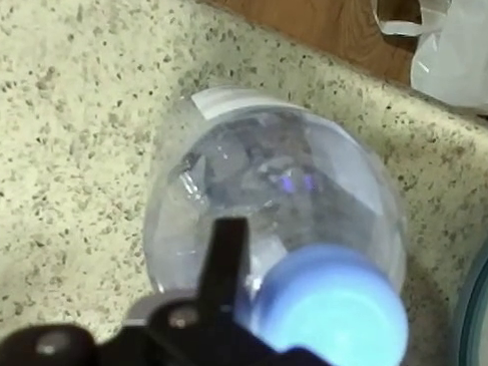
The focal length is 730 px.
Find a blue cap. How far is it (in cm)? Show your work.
Location: (327, 303)
Opposite edges: (264, 278), (407, 339)
Size in the image = √((407 - 264)² + (339 - 278)²) = 155 px
Physical size ≈ 3.3 cm
Depth = focal length × physical size / size in the image = 730 × 3.3 / 155 = 15.5 cm
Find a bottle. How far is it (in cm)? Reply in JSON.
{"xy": [260, 162], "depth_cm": 20.8}
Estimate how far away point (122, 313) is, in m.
0.393
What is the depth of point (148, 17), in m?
0.371
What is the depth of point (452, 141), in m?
0.416
